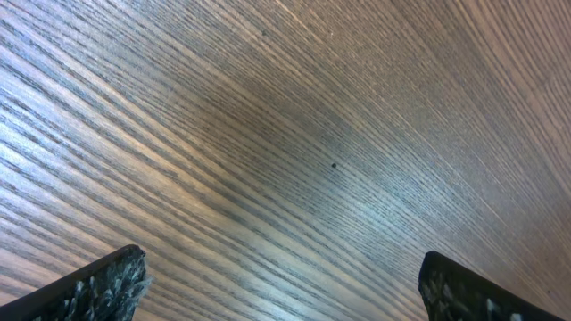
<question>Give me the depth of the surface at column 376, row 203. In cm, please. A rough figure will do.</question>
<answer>about 16 centimeters</answer>
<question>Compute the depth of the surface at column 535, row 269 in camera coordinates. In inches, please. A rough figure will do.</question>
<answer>about 9 inches</answer>
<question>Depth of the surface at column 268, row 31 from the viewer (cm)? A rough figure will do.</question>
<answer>about 11 centimeters</answer>
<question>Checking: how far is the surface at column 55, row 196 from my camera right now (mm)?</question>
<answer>about 114 millimeters</answer>
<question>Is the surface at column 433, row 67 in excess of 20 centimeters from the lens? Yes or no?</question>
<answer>no</answer>
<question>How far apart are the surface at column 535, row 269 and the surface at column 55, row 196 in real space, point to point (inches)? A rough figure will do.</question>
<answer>about 12 inches</answer>
